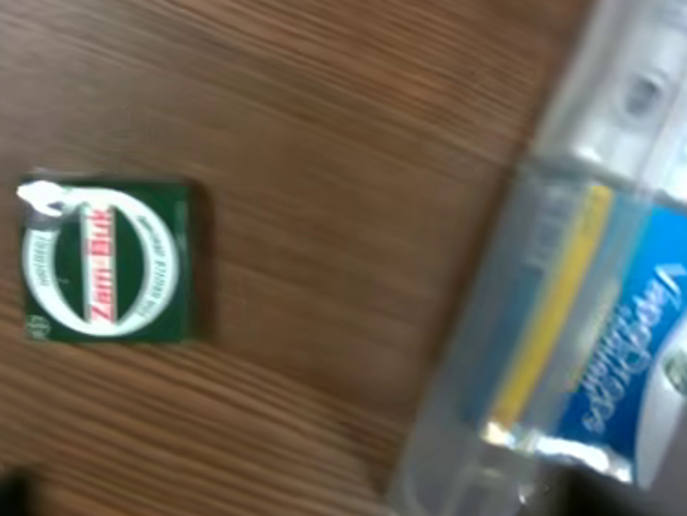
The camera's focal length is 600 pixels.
Would point (199, 70) be more than 0.4 m from the camera in this shot?
1) Yes 2) No
2

Is distance camera to point (240, 6) smaller than 0.1 m?
1) No 2) Yes
1

Give me the depth of point (551, 152).
1) 0.251 m 2) 0.460 m 3) 0.136 m
1

Find the depth of point (45, 260).
1) 0.022 m 2) 0.099 m 3) 0.212 m 4) 0.046 m
3

